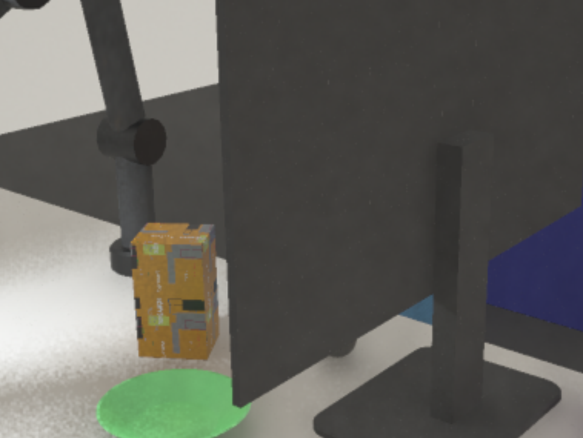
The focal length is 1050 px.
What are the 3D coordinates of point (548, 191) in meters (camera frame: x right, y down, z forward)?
(0.273, -0.029, 1.113)

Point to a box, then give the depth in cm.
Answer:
(176, 291), 111.8 cm

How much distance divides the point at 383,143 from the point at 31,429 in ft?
1.476

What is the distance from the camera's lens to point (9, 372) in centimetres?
112.2

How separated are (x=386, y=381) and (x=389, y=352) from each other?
0.287 feet

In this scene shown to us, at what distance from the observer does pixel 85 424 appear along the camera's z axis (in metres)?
1.015

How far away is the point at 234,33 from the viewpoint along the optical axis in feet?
2.243

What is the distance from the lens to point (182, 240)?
3.646ft

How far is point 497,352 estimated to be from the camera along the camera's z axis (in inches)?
45.08

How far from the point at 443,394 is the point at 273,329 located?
0.268 m

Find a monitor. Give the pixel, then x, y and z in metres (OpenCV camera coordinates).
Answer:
(396, 140), at (0.086, -0.064, 0.861)

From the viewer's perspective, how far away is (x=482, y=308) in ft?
3.229

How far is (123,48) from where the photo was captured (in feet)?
4.184

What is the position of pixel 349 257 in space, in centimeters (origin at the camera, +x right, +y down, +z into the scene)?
(4.7, 3.1, 84.1)

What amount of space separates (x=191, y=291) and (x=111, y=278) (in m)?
0.284

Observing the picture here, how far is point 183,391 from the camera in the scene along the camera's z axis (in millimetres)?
1055
